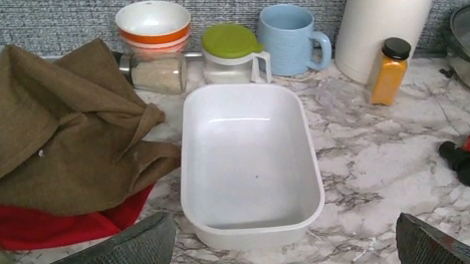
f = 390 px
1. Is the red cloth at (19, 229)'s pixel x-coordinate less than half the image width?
yes
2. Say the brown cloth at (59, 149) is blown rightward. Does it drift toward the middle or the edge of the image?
the middle
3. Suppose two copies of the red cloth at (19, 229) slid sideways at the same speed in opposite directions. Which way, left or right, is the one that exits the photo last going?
right
